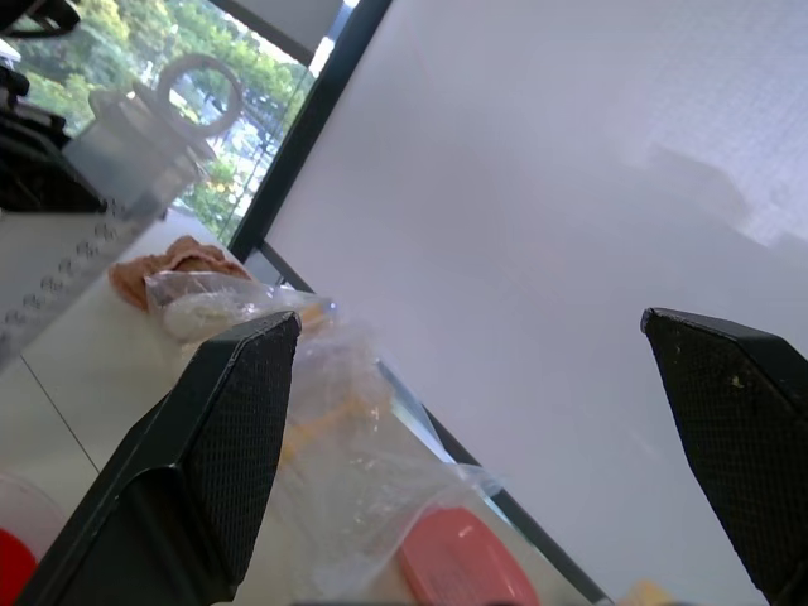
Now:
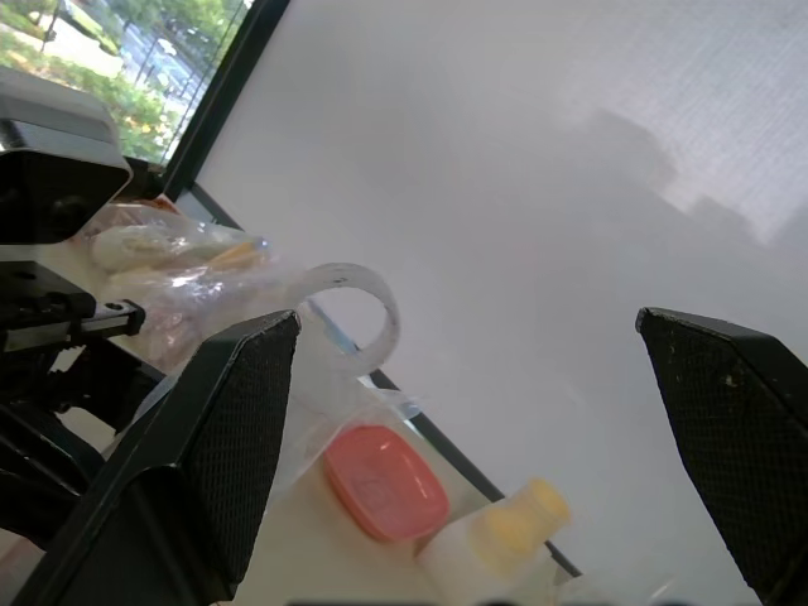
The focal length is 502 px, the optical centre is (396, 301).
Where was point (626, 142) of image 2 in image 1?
[729, 187]
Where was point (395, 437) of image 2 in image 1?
[476, 521]
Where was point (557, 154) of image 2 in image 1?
[647, 204]
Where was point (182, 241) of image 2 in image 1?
[251, 308]
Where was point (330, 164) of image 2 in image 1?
[398, 221]
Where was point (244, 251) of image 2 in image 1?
[312, 315]
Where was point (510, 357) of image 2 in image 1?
[601, 428]
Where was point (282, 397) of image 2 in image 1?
on the gripper
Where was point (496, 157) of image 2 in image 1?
[578, 209]
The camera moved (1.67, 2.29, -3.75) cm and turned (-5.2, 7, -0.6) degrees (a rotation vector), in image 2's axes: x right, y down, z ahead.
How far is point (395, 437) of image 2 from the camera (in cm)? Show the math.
Match in image 1: (476, 521)
Lens distortion: small
With the camera's turn undone = (476, 521) rotated by (5.2, -7, 0.6) degrees = (410, 467)
Disparity in y = 467 - 437 = 30 px
Pixels from centre = 467 - 301 = 166 px
Depth = (focal length × move down - pixels from centre × move ahead) / disparity = (502 × 2.29 - 166 × (-3.75)) / 30 = (1149.58 - (-622.5)) / 30 = 1772.08 / 30 = 59.1 cm
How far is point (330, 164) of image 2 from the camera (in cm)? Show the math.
Match in image 1: (398, 221)
Lens distortion: small
With the camera's turn undone = (398, 221) rotated by (5.2, -7, 0.6) degrees = (337, 172)
Disparity in y = 172 - 164 = 8 px, too small to triangulate
Estimated depth ≈ 78.7 cm
